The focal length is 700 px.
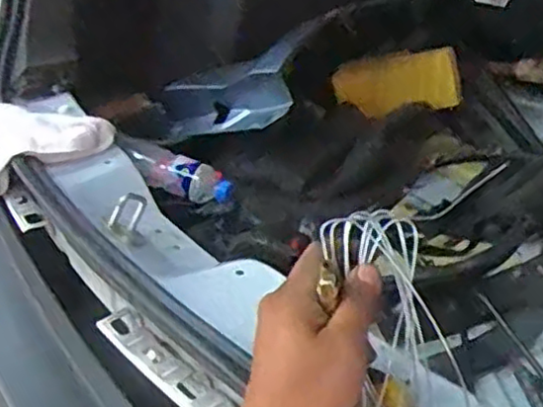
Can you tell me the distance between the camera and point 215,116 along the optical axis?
1.141 metres

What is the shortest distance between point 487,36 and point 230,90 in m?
0.491

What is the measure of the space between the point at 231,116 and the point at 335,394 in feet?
2.367

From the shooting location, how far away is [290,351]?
1.441 feet

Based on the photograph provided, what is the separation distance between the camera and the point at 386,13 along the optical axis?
118.8cm

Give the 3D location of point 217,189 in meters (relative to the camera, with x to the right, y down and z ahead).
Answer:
(-0.080, -0.021, 1.024)

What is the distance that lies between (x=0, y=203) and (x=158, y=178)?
258 mm

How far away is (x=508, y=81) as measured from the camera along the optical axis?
1299 millimetres

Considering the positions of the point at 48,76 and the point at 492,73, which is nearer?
the point at 48,76

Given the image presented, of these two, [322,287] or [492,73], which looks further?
[492,73]

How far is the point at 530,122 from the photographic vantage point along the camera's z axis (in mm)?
1333

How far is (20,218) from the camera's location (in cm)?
79.3

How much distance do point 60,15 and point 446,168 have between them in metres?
0.671

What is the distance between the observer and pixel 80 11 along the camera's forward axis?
1.132 m

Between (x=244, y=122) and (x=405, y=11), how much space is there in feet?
1.165

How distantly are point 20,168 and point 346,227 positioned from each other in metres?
0.474

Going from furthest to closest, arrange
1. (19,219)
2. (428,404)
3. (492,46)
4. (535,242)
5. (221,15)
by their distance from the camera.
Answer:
(221,15) > (492,46) > (535,242) > (19,219) > (428,404)

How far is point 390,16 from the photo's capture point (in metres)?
1.193

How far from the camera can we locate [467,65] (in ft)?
4.211

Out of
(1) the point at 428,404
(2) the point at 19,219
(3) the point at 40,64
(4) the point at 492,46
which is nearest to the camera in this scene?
(1) the point at 428,404

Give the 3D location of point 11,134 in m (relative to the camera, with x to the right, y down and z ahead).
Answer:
(-0.315, -0.083, 0.840)

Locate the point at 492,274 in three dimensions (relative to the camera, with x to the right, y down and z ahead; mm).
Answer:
(291, 93, 922)

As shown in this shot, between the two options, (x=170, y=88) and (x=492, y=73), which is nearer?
(x=170, y=88)
